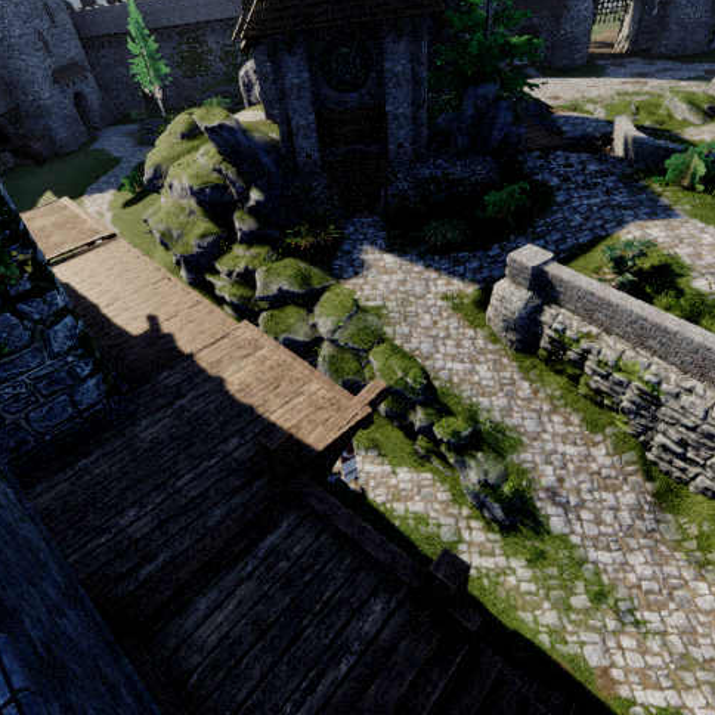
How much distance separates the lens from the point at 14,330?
717 cm

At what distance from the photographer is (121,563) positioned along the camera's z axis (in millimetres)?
6800

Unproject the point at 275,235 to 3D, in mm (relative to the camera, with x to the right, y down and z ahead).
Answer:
(-3492, -5176, 19606)

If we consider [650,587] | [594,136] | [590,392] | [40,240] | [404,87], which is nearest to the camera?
[650,587]

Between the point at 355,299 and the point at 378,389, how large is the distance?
8.68m

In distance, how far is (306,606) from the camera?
626cm

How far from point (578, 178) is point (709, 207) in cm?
458

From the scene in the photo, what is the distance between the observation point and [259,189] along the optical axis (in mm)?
18924

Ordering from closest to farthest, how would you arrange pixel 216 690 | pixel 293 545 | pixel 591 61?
pixel 216 690
pixel 293 545
pixel 591 61

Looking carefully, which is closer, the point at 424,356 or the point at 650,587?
the point at 650,587

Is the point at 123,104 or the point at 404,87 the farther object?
the point at 123,104

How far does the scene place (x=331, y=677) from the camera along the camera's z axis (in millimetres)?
5667

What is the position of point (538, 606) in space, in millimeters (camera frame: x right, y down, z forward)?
(4224, 5821, 11585)

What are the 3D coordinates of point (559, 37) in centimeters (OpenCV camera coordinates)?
(2038, -3254, 4744)

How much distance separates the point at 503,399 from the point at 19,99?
51796 millimetres

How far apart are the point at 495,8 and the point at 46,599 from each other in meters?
57.7

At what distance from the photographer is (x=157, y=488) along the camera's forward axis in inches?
303

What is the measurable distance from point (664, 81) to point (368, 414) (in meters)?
47.4

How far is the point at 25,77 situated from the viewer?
40630 mm

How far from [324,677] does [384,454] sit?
9.46 metres

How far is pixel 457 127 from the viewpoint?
1928 cm

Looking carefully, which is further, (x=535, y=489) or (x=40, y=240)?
(x=40, y=240)

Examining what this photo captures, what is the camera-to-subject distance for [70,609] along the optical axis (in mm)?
4232
